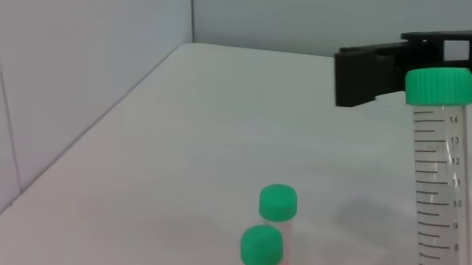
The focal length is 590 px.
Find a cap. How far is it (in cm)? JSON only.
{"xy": [278, 197], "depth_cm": 31.7}
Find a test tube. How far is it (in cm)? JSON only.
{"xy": [261, 241], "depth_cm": 28.5}
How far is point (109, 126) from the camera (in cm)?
60.0
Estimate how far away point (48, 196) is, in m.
0.49
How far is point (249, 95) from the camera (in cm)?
68.3
